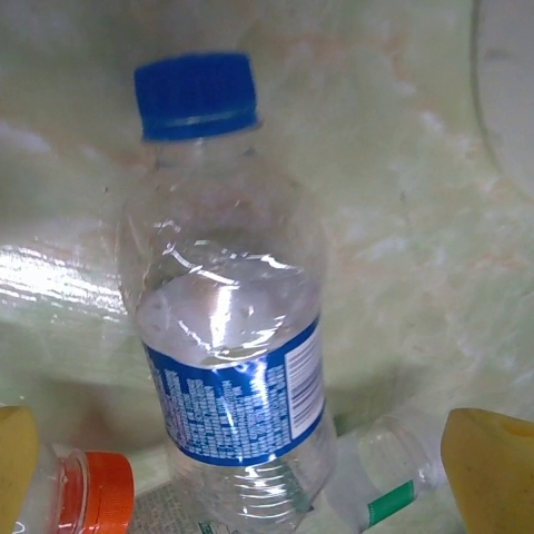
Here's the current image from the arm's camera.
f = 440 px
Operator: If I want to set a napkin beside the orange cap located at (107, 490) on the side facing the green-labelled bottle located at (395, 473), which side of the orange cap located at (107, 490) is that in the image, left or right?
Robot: right
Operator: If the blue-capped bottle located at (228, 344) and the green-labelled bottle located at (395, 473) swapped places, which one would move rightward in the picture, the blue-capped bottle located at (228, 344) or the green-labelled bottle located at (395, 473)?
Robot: the blue-capped bottle
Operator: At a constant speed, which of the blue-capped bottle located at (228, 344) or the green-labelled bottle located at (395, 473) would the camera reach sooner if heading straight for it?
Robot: the blue-capped bottle
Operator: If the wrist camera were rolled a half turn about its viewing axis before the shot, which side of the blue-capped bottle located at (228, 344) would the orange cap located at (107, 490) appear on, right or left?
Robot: right
